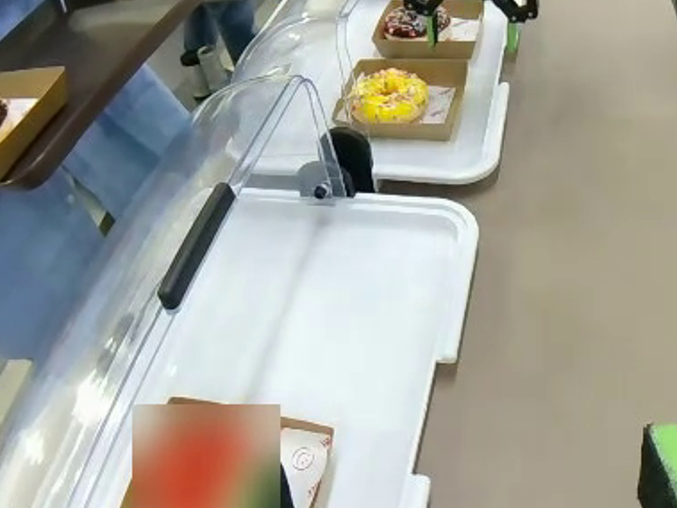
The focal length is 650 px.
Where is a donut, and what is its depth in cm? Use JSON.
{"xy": [390, 95], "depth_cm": 73.1}
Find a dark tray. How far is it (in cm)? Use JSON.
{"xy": [59, 29], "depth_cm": 56.7}
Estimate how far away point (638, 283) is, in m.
0.566
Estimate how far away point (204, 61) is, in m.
1.679
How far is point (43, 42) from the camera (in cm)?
55.2
